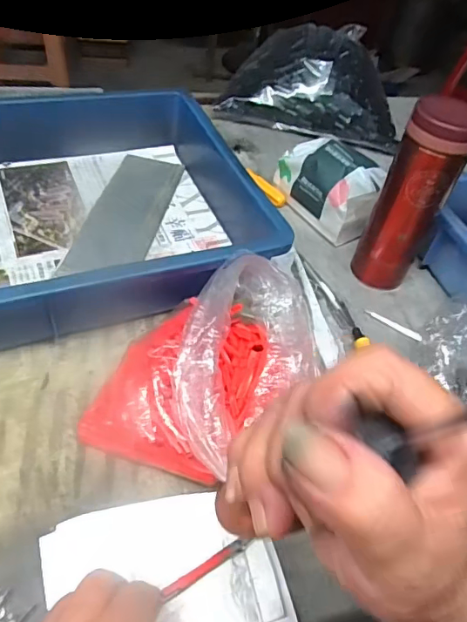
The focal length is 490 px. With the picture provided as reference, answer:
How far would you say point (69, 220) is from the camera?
0.52 meters

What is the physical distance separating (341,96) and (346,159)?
19.2 cm

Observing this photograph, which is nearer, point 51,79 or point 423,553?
point 423,553

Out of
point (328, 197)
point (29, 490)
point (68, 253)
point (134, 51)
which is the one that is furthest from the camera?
point (134, 51)

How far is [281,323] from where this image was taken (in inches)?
15.88

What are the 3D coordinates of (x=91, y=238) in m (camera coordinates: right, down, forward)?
(-0.144, -0.074, 0.500)

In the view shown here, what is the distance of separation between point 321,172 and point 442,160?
6.35 inches

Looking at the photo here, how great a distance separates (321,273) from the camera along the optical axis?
0.53 metres

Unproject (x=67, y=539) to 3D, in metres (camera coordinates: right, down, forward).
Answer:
(-0.100, 0.138, 0.299)

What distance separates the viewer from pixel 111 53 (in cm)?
237.0

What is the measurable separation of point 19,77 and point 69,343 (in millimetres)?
1800

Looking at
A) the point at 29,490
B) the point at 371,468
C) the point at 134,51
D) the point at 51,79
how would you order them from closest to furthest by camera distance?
the point at 371,468, the point at 29,490, the point at 51,79, the point at 134,51

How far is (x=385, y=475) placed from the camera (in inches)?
5.11

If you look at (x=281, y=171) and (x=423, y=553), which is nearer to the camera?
(x=423, y=553)

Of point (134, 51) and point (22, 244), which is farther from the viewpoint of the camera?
point (134, 51)

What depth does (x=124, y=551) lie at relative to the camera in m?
0.29

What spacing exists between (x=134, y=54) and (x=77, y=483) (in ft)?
8.20

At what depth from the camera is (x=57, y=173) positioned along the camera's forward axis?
56.6 centimetres

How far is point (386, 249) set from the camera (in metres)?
0.51

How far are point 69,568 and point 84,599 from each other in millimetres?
63

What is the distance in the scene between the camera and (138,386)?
0.36 m

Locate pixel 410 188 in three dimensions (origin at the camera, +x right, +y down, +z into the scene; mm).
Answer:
(162, -112, 451)

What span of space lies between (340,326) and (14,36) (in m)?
2.16
